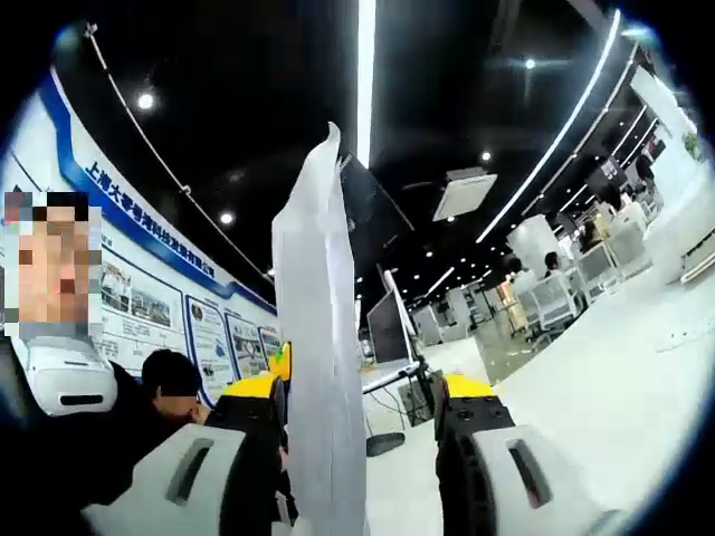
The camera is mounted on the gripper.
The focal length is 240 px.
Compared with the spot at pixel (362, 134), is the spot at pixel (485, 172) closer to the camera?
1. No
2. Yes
1.
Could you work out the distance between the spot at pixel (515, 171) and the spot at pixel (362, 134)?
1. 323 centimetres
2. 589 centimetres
1.
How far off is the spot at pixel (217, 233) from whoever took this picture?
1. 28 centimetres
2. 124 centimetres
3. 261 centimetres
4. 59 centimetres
3.
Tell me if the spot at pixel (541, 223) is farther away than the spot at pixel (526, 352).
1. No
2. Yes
2.
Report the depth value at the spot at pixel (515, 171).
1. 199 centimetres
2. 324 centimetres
2.
